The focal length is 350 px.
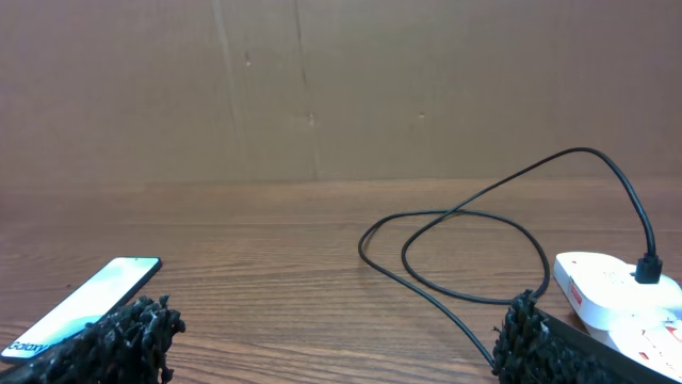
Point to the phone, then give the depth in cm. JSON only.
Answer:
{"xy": [82, 304], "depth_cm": 38.6}

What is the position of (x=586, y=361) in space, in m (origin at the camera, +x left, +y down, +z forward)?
(-0.047, 0.032, 0.064)

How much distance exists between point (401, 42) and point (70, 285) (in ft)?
1.867

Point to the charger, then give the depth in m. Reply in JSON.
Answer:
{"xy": [648, 269], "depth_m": 0.257}

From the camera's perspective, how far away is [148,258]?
455 mm

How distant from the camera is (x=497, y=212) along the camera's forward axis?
48.3cm

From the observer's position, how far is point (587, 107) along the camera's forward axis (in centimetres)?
52.3

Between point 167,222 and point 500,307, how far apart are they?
19.64 inches

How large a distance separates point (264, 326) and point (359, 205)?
0.261 metres

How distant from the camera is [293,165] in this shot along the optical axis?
0.656 meters

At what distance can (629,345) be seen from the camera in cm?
25.2

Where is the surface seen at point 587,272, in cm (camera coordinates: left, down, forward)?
(-22.0, 7.2, 30.2)

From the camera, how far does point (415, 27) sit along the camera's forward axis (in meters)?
0.524

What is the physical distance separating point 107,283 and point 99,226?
0.672 ft

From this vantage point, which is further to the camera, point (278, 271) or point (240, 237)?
point (240, 237)

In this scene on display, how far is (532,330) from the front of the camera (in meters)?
0.081

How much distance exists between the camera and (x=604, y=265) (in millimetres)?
327

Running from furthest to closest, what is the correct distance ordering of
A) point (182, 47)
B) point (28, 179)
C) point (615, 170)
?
point (28, 179), point (182, 47), point (615, 170)

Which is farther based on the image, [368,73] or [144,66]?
[144,66]
